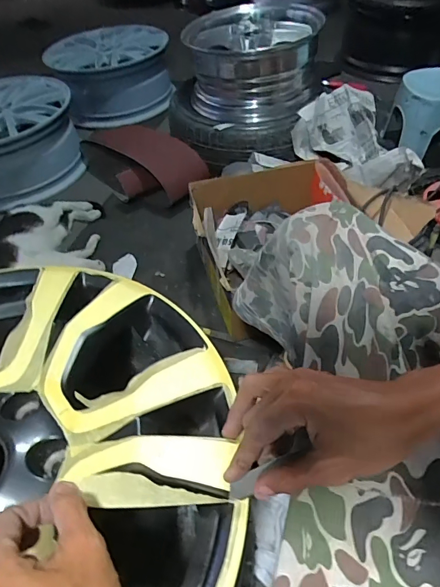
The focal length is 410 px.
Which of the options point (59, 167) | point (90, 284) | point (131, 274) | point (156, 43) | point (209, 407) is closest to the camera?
point (209, 407)

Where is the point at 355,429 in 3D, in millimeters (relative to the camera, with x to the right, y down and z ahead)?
(94, 95, 289)

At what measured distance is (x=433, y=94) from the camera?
3.808 ft

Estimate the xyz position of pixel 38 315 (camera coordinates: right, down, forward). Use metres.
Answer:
(-0.199, 0.024, 0.456)

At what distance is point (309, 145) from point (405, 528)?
1.131m

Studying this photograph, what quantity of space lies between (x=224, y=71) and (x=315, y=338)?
105.9 cm

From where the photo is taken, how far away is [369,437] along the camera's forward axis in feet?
0.948

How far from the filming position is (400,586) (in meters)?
0.291

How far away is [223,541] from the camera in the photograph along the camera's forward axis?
331mm

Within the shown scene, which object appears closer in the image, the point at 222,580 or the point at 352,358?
the point at 222,580

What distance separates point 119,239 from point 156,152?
0.279 metres

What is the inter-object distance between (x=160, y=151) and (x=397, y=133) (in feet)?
2.605

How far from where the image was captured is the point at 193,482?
33.6cm

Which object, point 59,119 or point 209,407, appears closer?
point 209,407

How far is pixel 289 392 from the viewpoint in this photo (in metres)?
0.303

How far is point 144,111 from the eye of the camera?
1.644 m

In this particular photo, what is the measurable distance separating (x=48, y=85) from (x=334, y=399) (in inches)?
57.75

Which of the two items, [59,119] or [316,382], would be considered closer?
[316,382]

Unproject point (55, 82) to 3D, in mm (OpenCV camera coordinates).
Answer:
(-546, -701, 1377)

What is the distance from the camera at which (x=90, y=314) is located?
1.522 feet

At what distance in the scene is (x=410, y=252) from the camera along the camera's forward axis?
0.416 metres

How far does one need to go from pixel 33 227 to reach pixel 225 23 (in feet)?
2.775

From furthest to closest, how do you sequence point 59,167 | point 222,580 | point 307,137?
point 59,167
point 307,137
point 222,580
